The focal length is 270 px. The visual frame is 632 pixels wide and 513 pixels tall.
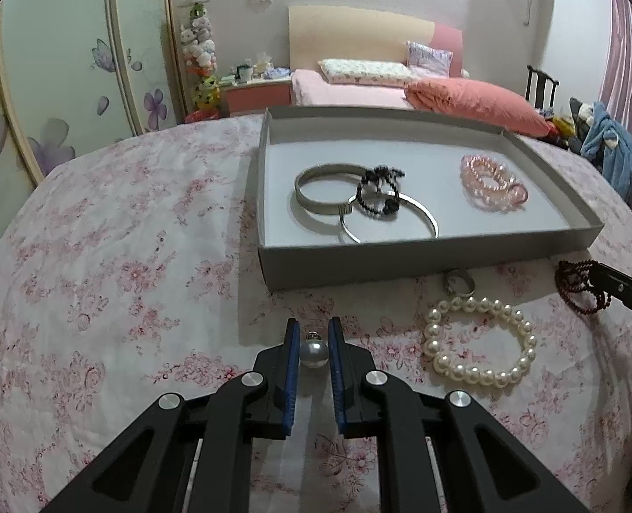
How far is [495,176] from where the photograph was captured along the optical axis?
0.24m

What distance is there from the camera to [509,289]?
15.2 cm

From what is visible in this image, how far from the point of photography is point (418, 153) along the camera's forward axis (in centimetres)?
26.4

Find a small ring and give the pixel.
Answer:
(460, 283)

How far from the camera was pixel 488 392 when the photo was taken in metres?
0.11

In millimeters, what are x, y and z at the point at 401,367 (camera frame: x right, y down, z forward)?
(43, 55, 122)

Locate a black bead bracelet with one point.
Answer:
(379, 188)

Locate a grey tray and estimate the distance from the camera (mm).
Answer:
[403, 263], 145 mm

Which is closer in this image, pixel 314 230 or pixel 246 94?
pixel 314 230

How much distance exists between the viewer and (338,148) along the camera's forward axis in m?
0.26

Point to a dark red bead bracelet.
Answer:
[579,287]

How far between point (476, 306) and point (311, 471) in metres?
0.12

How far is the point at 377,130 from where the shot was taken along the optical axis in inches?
11.11

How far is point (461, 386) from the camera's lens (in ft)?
0.37

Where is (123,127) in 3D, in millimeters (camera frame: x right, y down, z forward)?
(-991, -670, 1025)

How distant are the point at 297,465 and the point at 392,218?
0.548 feet

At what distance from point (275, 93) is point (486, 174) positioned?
1.78 metres

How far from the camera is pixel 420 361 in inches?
4.90

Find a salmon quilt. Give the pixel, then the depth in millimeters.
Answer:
(469, 100), 940 millimeters

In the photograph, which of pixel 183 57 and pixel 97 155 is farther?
pixel 183 57

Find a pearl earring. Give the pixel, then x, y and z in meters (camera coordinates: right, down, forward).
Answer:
(314, 353), at (-0.001, 0.044, 0.119)

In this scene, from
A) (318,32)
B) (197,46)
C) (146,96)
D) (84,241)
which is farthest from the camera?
(318,32)

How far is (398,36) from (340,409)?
2421mm
